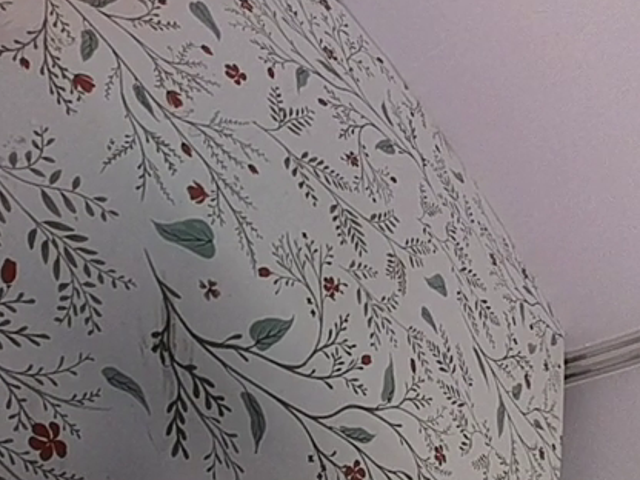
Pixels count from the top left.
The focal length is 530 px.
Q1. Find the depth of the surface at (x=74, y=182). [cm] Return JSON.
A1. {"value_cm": 20.0}

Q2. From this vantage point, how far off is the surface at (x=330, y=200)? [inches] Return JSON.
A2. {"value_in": 13.1}

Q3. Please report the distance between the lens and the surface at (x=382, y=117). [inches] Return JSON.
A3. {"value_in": 17.4}

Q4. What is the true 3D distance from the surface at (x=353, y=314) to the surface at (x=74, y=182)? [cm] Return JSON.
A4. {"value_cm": 17.5}

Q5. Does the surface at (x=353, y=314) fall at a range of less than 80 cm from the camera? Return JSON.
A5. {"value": true}

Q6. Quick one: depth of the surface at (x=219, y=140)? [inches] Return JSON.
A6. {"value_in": 10.9}

